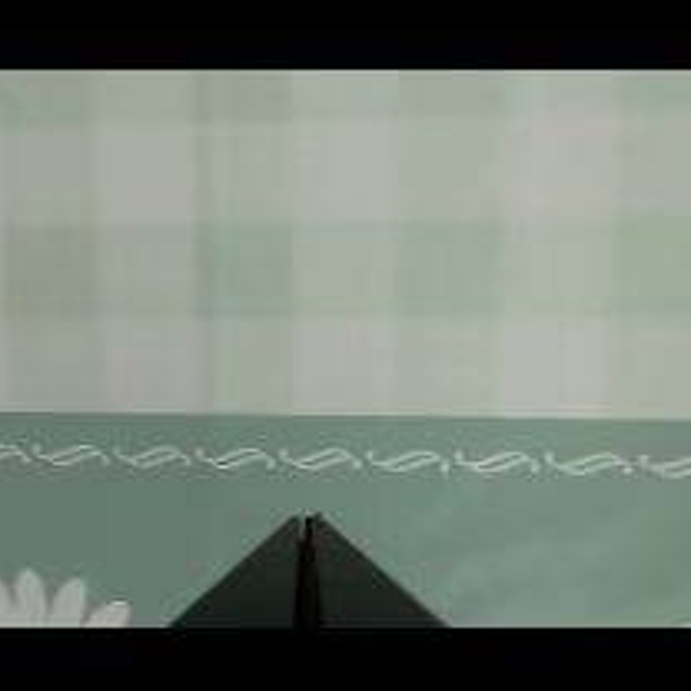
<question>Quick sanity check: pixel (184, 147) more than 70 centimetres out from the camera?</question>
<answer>no</answer>
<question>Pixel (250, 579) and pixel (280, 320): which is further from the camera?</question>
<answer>pixel (280, 320)</answer>
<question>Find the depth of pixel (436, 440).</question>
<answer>33.5 centimetres</answer>
